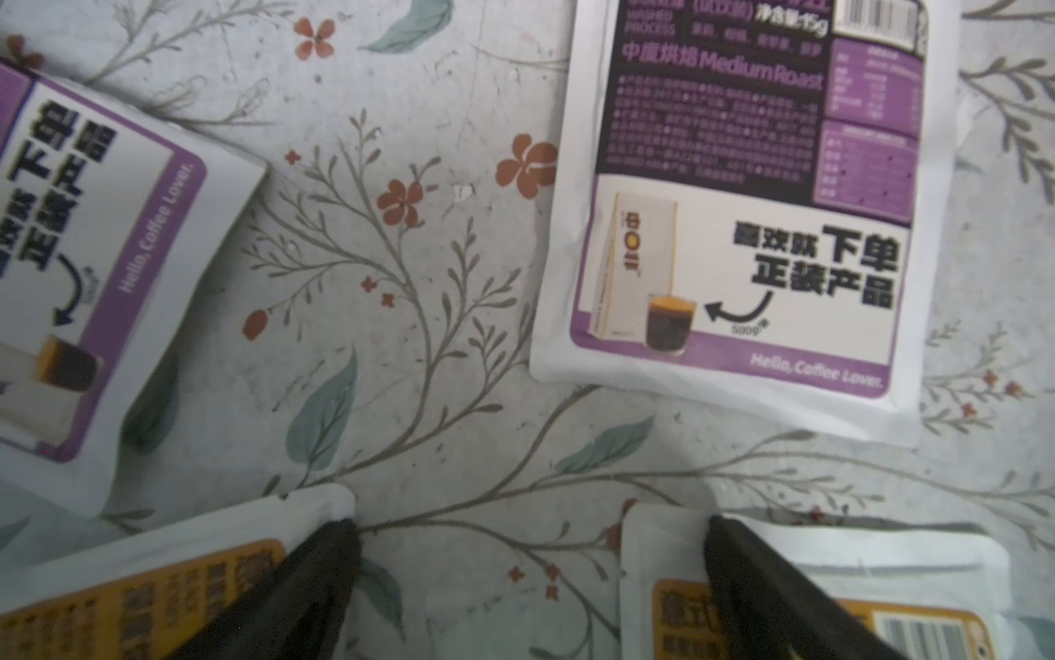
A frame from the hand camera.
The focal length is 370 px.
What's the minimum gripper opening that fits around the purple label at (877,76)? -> 0.024 metres
